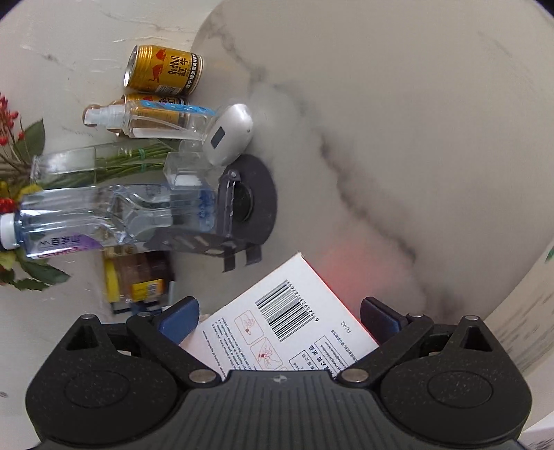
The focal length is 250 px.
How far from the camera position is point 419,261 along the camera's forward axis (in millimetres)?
130

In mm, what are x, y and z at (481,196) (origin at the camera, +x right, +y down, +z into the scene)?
(101, -22, 100)

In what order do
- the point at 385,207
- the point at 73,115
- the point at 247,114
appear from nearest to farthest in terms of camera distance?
1. the point at 385,207
2. the point at 247,114
3. the point at 73,115

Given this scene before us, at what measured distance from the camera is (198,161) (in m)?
0.251

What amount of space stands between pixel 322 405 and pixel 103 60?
39.4 cm

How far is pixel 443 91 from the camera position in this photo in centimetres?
10.2

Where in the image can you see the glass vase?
(87, 163)

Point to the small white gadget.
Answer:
[229, 135]

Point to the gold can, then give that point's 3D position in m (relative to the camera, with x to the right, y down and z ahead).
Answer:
(163, 71), at (-0.137, -0.200, 0.237)

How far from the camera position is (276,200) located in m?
0.201

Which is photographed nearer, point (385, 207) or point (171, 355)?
point (171, 355)

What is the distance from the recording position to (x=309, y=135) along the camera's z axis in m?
0.172

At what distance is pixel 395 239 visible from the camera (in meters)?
0.138

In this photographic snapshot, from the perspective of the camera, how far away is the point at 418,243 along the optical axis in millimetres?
129

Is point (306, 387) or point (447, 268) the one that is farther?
point (447, 268)

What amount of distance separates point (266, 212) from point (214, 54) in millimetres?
212

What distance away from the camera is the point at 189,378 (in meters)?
0.057

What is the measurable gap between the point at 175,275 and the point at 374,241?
318 millimetres

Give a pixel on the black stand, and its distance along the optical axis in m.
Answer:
[256, 201], 0.215 m

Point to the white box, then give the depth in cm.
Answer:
[294,312], 10.9 cm

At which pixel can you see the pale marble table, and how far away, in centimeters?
(381, 104), 13.1 centimeters

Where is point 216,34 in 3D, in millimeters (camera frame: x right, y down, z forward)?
(-77, -252, 238)

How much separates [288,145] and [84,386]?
18.7 centimetres
